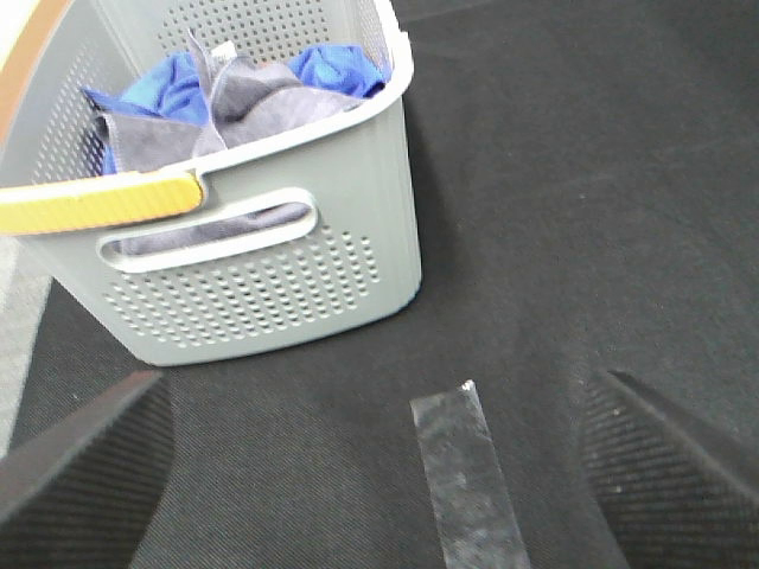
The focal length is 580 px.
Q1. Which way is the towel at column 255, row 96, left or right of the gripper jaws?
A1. left

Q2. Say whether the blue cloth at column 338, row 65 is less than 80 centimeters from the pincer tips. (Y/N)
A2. Y

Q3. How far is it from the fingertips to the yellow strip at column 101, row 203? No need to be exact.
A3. 22 centimeters

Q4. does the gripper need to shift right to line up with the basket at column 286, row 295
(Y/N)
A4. N

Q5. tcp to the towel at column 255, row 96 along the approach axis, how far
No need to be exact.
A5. 37 centimeters

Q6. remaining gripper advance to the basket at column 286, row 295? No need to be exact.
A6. 25 centimeters

